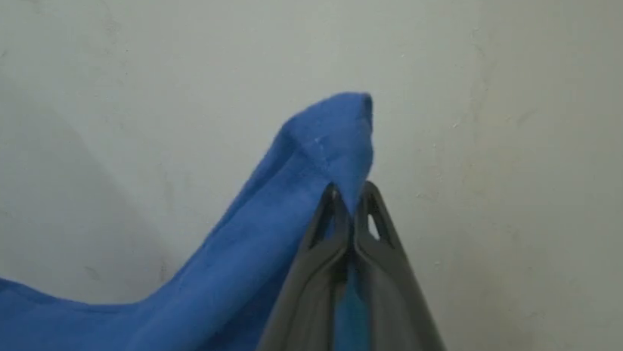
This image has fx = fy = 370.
Operator: What depth would a depth sensor at the camera report for the wall @ (589, 99)? Roughly is fine.
Robot: 0.19 m.
Operator: In terms of distance from the camera, does the spot at pixel (580, 221) exceed the spot at pixel (103, 126)? Reply YES or NO.
Robot: NO.
Operator: Which has the lower depth value, the spot at pixel (568, 187) or the spot at pixel (589, 14)?
Robot: The spot at pixel (589, 14).
